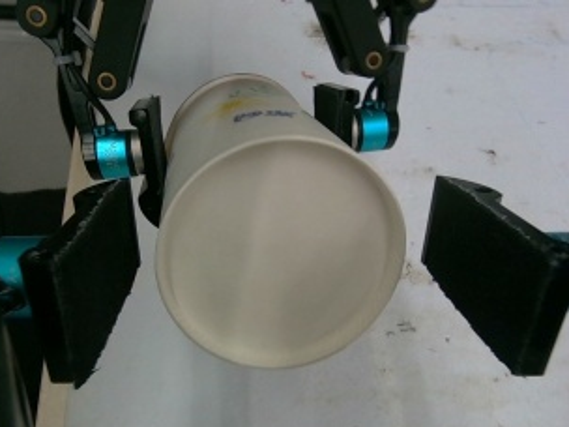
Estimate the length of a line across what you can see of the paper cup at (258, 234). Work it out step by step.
True size ≈ 5.1 cm
Edges: (178, 324), (341, 142)
Size in pixels = √((341 − 178)² + (324 − 142)²) = 244 px
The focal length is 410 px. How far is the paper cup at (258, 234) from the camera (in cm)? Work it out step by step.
Distance = focal length × true size ÷ size in pixels = 410 × 5.1 ÷ 244 = 8.6 cm
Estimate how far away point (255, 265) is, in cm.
8.4
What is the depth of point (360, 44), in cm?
11.8
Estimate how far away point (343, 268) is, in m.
0.086
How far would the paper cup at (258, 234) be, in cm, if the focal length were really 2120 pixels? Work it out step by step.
Distance = focal length × true size ÷ size in pixels = 2120 × 5.1 ÷ 244 = 44.3 cm
